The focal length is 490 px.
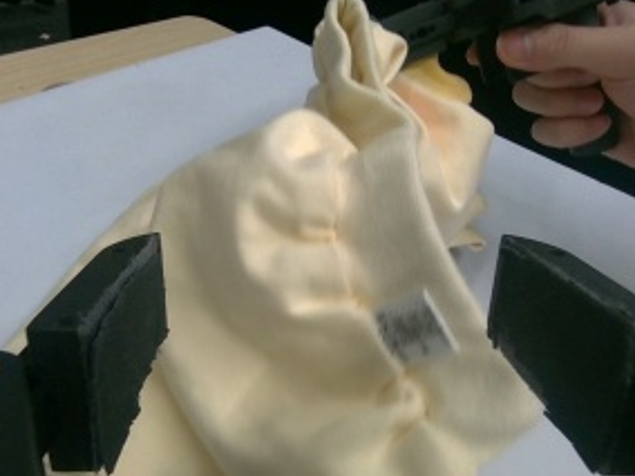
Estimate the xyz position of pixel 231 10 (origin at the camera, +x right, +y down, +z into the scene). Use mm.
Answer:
(-195, -513, 1075)

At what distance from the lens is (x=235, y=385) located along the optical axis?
159 millimetres

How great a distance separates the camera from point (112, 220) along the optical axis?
258 millimetres

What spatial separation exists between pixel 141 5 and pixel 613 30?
1405 millimetres

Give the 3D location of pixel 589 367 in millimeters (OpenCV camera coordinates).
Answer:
(41, 20, 76)

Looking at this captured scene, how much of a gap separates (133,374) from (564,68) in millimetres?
256

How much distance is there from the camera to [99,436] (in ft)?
0.213

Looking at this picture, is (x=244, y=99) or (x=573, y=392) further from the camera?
(x=244, y=99)

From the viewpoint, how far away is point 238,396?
0.158 meters

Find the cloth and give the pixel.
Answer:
(316, 302)

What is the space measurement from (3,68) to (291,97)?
237 millimetres

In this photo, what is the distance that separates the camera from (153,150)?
31.4cm

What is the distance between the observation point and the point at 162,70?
39.8cm

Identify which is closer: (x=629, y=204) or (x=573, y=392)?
(x=573, y=392)

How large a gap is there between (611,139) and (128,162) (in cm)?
27.8

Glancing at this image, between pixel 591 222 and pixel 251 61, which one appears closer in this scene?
pixel 591 222

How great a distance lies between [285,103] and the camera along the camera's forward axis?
41.3cm

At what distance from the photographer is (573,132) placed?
0.267 metres
